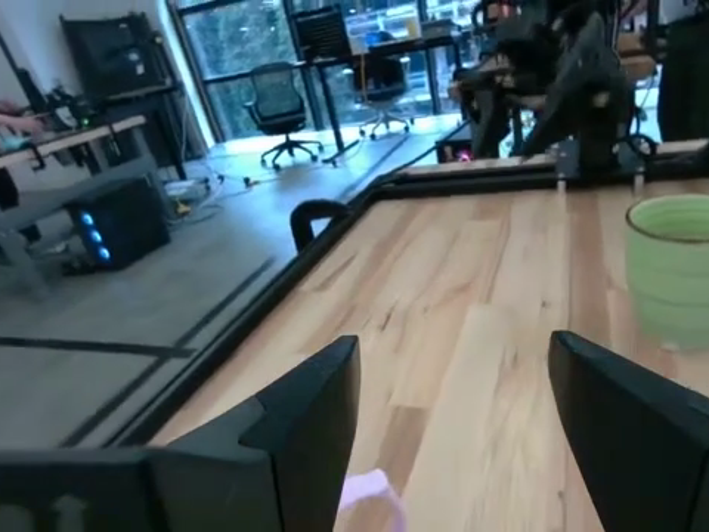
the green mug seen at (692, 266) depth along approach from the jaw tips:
20.8 cm
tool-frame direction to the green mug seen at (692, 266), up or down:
down
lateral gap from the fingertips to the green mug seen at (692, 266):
18.1 cm to the right
